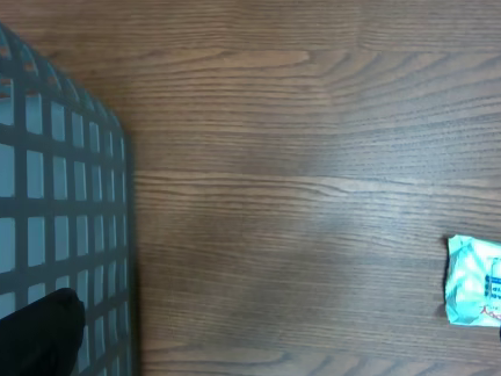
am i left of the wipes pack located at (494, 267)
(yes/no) Yes.
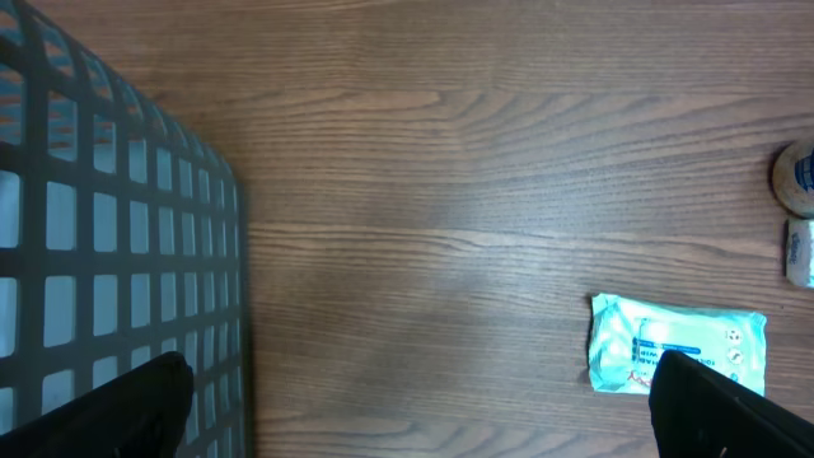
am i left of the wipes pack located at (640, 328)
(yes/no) Yes.
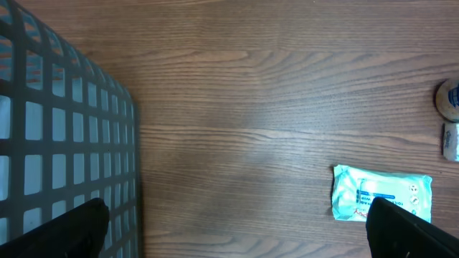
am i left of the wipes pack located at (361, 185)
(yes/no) Yes.
